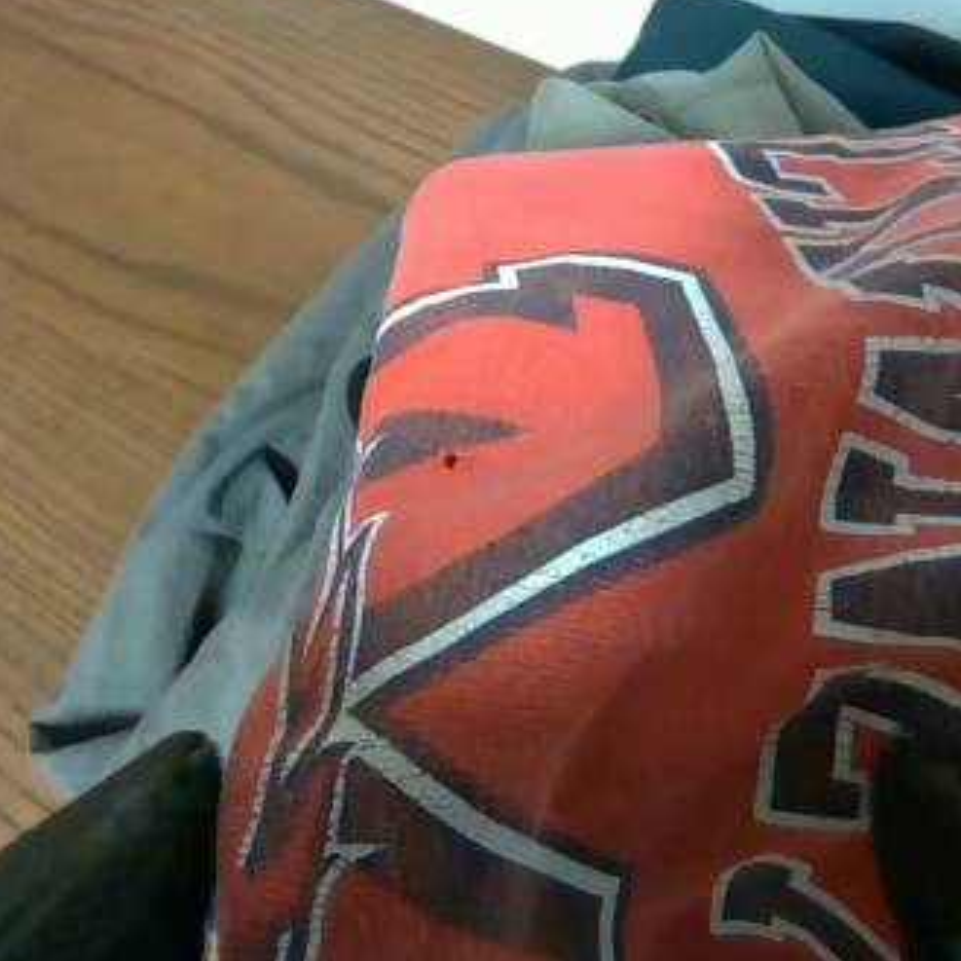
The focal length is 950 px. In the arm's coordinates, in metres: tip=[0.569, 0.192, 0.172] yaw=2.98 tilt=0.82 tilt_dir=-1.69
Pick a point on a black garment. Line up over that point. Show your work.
Black garment: pixel (906, 77)
Spot straight below the gripper: (573, 797)
Gap right in the picture ≈ 0.085 m
Gap up in the picture ≈ 0.170 m
Picture right, in the arm's axes = (cos(yaw), sin(yaw)) = (cos(2.98), sin(2.98)) = (-0.987, 0.161)
Picture up, in the arm's axes = (-sin(yaw), cos(yaw)) = (-0.161, -0.987)
Move = gap right · picture right + gap up · picture up = 0.085 · (-0.987, 0.161) + 0.170 · (-0.161, -0.987) = (-0.111, -0.154) m
New position = tip + move = (0.569, 0.192) + (-0.111, -0.154) = (0.458, 0.038) m
Length of the move = √((-0.111)² + (-0.154)²) = 0.190 m
Lined up to begin with (within 0.02 m)? 0.190 ≥ 0.02, so no
